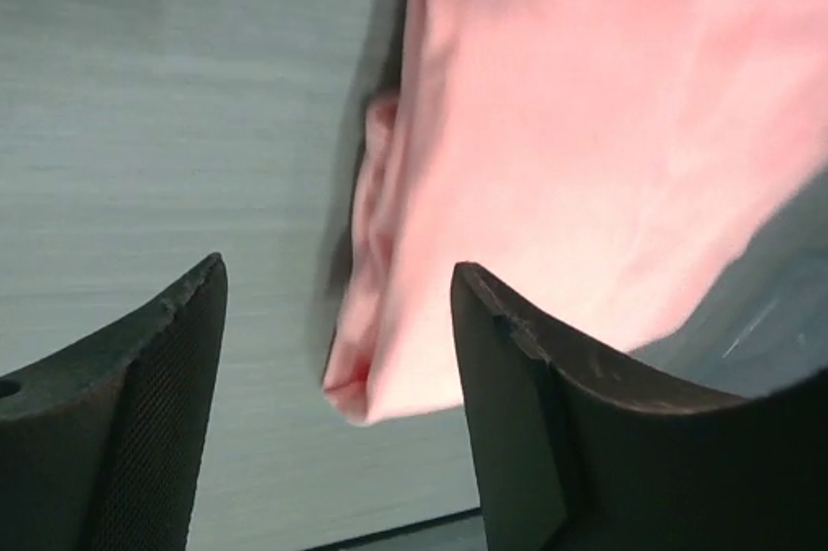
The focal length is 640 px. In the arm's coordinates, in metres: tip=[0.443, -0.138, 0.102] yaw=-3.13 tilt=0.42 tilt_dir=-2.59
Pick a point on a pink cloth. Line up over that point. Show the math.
Pink cloth: pixel (604, 116)
Going straight down, the gripper lands at: (252, 90)
Gap right in the image ≈ 0.128 m
Gap up in the image ≈ -0.022 m
Image right, in the arm's axes = (cos(yaw), sin(yaw)) = (cos(-3.13), sin(-3.13)) = (-1.000, -0.012)
Image up, in the arm's axes = (-sin(yaw), cos(yaw)) = (0.012, -1.000)
Move = gap right × image right + gap up × image up = 0.128 × (-1.000, -0.012) + (-0.022) × (0.012, -1.000) = (-0.128, 0.020) m
Goal = tip + move = (0.443, -0.138) + (-0.128, 0.020) = (0.315, -0.118) m
Length of the move = √((-0.128)² + 0.020²) = 0.130 m
Already lined up (within 0.02 m)? 0.130 ≥ 0.02, so no
